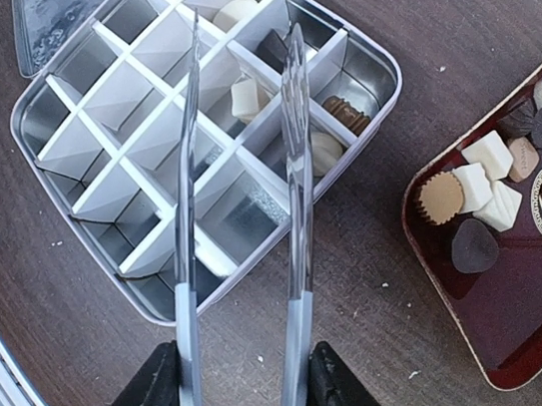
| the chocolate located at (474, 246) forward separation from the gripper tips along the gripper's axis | 0.068 m |
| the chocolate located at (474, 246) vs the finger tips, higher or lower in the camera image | Higher |
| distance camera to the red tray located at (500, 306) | 0.166 m |
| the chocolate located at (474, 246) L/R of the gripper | Right |
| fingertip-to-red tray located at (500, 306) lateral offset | Right 0.172 m |
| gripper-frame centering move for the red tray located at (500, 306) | Right 0.172 m, down 0.059 m |
